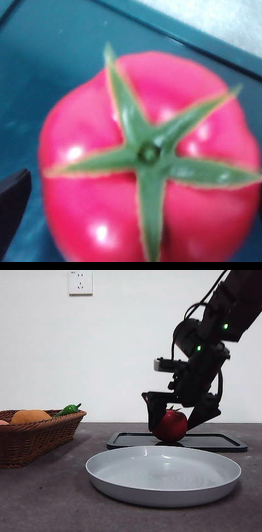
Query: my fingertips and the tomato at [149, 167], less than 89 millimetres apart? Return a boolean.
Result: true
